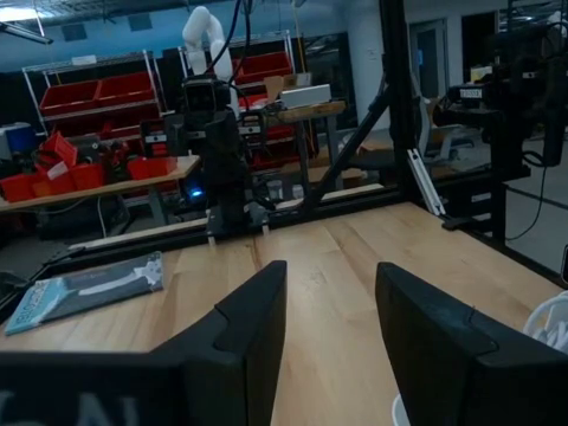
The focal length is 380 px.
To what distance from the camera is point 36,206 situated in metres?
2.108

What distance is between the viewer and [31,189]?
2117 mm

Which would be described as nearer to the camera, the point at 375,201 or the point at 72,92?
the point at 375,201

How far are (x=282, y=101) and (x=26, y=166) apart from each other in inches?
61.07

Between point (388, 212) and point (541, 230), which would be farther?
point (541, 230)

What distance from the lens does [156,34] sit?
13.872ft

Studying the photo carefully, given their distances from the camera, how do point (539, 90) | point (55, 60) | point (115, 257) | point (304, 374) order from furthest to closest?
point (55, 60) > point (115, 257) > point (539, 90) > point (304, 374)

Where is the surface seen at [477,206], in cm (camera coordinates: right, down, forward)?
(40.6, -1.4, 78.1)

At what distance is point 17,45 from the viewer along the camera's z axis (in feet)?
13.317

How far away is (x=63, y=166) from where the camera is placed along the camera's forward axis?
210.8cm

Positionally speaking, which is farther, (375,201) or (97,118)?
(97,118)

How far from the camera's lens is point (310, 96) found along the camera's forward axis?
2242 mm

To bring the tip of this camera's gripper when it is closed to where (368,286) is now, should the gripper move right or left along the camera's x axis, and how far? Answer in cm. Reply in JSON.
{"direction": "right", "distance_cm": 9.4}

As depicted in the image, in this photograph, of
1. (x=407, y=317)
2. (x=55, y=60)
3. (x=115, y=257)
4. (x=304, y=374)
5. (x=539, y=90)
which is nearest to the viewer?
(x=407, y=317)

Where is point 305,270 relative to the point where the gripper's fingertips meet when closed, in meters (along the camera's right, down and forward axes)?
(0.017, 0.065, 0.457)

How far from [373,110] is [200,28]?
1.680m

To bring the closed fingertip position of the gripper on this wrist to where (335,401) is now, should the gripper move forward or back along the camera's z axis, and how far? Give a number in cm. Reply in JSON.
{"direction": "forward", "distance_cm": 21.0}

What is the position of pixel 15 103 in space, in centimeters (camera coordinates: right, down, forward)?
(-261.3, -106.9, 385.4)

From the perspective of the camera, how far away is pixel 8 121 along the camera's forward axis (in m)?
3.844

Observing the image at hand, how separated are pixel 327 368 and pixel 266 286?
307 millimetres

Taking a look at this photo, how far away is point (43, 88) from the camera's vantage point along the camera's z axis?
3.839m

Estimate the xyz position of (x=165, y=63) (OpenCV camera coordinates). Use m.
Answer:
(-1.130, -1.428, 3.715)

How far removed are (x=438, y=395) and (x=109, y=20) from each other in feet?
16.362

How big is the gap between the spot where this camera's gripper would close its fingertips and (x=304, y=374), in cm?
28.1

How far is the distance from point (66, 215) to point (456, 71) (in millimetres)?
4290

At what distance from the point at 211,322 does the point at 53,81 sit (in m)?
4.549

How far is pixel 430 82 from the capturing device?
4.420 metres
